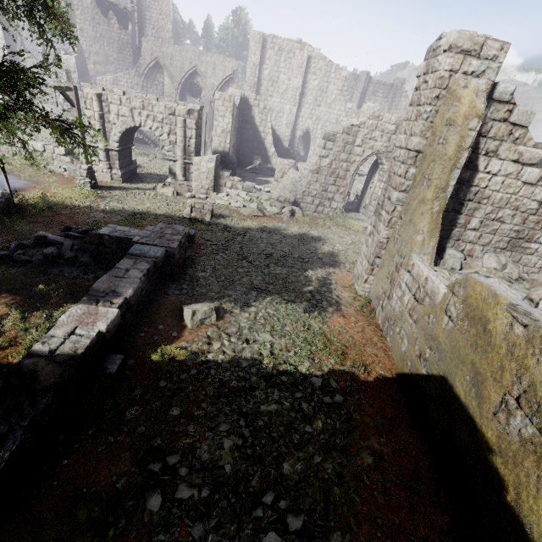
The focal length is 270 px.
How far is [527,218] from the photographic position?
8.35m

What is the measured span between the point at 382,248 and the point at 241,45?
7314cm

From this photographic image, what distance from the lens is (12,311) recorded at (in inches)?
239

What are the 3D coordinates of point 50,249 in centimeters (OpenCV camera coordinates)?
(-644, -63, 791)

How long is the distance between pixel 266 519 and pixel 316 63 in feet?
123

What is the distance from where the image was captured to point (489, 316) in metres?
4.25

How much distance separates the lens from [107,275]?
6.33 m

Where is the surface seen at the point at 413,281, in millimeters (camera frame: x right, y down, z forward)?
(3542, 263, 6727)

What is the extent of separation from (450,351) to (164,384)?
5388mm

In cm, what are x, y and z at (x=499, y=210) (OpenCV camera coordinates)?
(694, -184, 824)

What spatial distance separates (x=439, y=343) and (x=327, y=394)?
2448 mm

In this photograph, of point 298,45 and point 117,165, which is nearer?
point 117,165

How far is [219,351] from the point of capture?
6250mm

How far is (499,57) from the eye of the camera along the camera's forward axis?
247 inches

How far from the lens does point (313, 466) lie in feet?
14.5

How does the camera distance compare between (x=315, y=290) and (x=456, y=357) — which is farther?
(x=315, y=290)

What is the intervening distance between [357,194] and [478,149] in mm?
16014

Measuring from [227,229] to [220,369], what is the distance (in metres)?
8.48

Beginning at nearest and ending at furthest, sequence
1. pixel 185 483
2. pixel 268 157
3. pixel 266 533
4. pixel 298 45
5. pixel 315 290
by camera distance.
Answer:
1. pixel 266 533
2. pixel 185 483
3. pixel 315 290
4. pixel 268 157
5. pixel 298 45

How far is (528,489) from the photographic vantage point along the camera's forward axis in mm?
3262

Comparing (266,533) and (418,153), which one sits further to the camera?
(418,153)

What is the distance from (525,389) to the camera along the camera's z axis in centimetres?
351

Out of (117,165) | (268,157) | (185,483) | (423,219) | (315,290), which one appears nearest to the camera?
(185,483)
